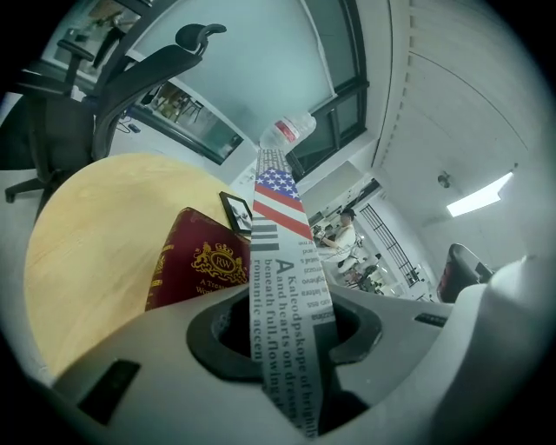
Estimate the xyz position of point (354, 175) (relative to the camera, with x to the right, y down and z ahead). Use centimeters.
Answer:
(120.4, -72.3, 185.2)

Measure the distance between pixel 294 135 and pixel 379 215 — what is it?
8594mm

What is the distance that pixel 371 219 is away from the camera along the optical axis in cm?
725.8

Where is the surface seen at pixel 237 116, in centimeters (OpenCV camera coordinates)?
(-38.5, -98.3, 101.1)

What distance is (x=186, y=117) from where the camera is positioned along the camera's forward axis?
0.825 meters

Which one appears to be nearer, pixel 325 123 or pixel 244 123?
pixel 244 123

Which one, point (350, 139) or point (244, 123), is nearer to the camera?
point (244, 123)

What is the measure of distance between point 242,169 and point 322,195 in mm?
1504

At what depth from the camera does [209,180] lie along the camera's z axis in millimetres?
377

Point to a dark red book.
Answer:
(193, 260)

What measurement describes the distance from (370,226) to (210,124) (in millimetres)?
9009

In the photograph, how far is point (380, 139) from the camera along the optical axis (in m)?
1.788

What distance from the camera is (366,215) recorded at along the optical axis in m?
7.397

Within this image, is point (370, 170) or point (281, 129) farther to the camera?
point (370, 170)

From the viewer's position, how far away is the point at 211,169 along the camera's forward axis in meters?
1.158

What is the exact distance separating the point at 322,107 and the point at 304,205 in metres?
1.425

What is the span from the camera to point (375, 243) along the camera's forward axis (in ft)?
23.184

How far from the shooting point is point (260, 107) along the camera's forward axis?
3.381ft
